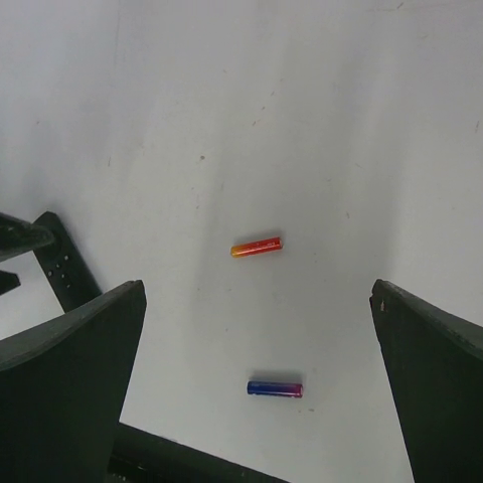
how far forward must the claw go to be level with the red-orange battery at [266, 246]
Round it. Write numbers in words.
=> Twelve centimetres.
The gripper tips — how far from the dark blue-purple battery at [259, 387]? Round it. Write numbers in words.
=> Eighteen centimetres.
